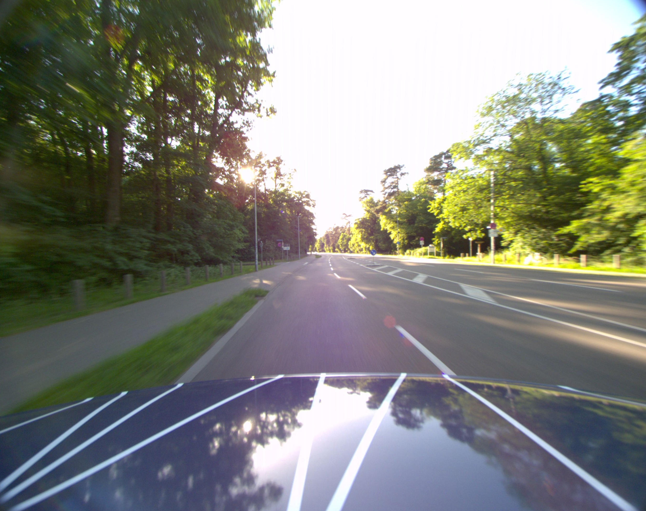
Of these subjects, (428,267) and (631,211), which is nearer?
(631,211)

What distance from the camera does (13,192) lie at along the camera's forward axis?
6.84 m

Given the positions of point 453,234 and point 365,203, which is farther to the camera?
point 365,203

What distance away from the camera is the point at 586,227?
48.1 ft

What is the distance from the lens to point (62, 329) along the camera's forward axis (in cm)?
539

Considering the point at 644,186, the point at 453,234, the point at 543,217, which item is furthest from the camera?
the point at 453,234

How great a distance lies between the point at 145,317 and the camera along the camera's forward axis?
6.41 metres

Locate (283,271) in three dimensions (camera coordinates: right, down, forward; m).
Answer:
(-3.33, 1.34, 20.14)

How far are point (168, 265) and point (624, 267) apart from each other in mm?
26671

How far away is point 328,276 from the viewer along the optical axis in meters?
16.9

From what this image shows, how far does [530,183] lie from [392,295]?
2155cm

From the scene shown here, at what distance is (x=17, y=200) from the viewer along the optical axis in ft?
20.7

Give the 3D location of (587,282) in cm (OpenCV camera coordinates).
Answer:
(1080, 111, 969)

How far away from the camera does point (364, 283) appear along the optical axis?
12.2 metres

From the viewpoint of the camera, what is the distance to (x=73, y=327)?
5.60 metres

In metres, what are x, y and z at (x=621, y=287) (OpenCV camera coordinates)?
(10.72, 1.14, 8.52)

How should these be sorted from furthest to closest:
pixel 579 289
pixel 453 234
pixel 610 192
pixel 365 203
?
pixel 365 203 > pixel 453 234 > pixel 610 192 > pixel 579 289

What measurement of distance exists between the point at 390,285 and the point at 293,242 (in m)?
40.0

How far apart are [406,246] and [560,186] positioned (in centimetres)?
3346

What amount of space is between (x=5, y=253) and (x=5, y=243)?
289 millimetres

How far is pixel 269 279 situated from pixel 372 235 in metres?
66.3

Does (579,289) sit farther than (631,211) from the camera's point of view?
No

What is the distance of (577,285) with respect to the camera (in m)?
9.27
